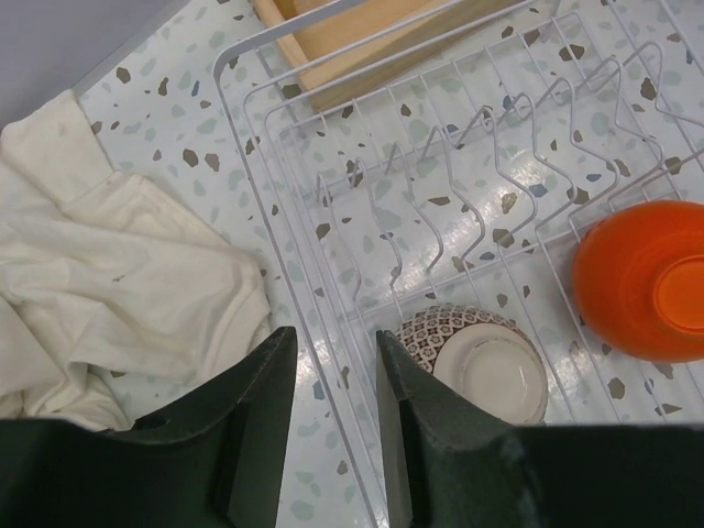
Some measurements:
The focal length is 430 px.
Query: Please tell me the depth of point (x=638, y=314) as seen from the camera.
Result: 0.264 metres
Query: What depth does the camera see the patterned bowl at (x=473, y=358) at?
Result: 0.254 metres
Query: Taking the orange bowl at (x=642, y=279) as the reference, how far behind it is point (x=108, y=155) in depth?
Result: 0.154 metres
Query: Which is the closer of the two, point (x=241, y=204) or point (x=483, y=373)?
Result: point (x=483, y=373)
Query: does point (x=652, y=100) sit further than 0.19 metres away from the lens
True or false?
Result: true
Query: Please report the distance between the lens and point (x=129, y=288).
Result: 0.347 metres
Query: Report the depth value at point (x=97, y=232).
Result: 0.358 metres
